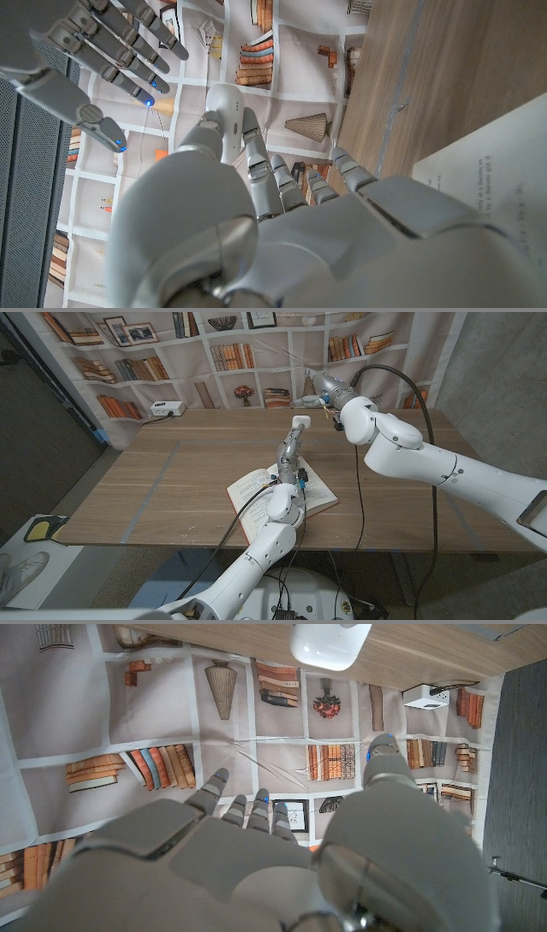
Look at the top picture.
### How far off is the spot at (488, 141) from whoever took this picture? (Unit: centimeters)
approximately 11.5 centimeters

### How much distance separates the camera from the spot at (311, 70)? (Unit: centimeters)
approximately 54.4 centimeters

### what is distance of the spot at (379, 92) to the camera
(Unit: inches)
approximately 13.7 inches

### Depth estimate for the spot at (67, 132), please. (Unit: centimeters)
approximately 119.8 centimeters

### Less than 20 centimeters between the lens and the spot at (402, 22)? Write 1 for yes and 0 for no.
0

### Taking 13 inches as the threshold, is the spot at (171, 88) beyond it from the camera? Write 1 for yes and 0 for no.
1

